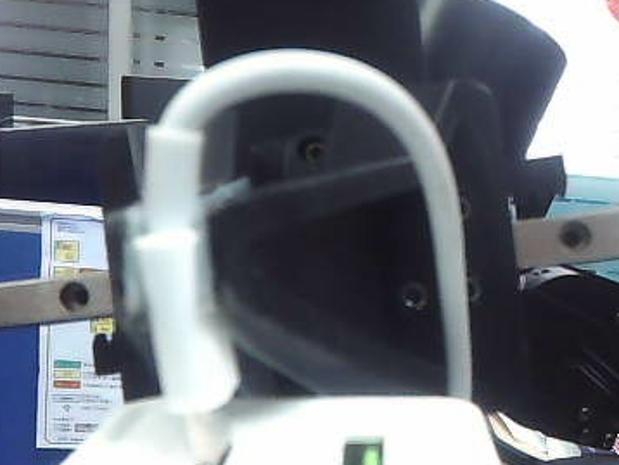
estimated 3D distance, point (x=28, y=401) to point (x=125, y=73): 1375 mm
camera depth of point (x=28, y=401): 707 mm
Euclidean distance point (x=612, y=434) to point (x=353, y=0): 167 mm
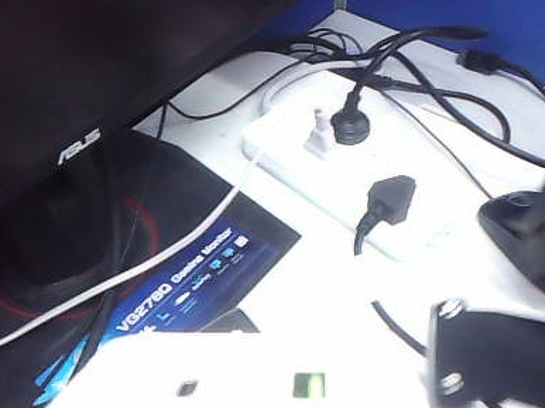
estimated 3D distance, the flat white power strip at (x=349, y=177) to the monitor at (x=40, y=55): 259 mm
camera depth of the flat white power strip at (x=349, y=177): 506 mm
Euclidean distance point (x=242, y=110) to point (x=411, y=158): 176 mm
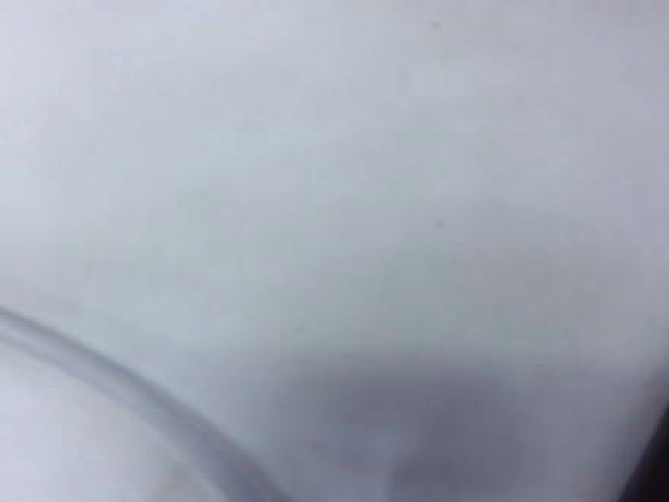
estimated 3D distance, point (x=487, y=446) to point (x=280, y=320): 36 mm
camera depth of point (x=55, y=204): 96 mm
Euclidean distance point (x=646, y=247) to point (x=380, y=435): 48 mm
